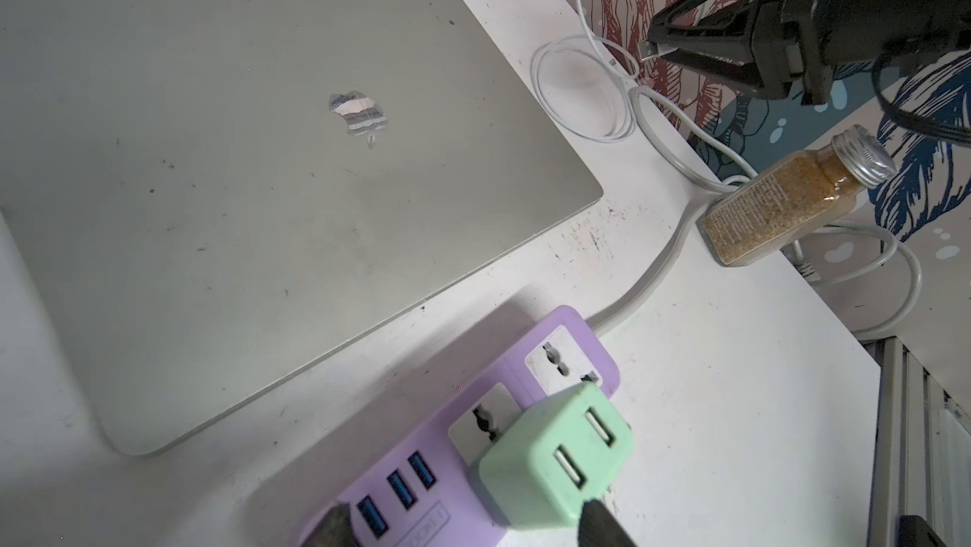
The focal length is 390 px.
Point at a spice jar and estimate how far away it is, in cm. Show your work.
Position in the image: (805, 192)
Opposite edges: (779, 162), (814, 230)
Apparent size = √((814 - 779)² + (230 - 162)²) = 76 px
Real size ≈ 5.5 cm
Distance from the camera = focal length · real size / apparent size = 390 · 5.5 / 76 = 28.2 cm
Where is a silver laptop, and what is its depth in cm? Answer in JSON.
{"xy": [260, 155], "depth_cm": 18.6}
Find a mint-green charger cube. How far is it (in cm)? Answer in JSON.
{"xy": [552, 462], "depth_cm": 11.5}
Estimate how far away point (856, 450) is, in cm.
31.7
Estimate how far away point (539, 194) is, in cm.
26.3
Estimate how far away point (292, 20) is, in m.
0.232
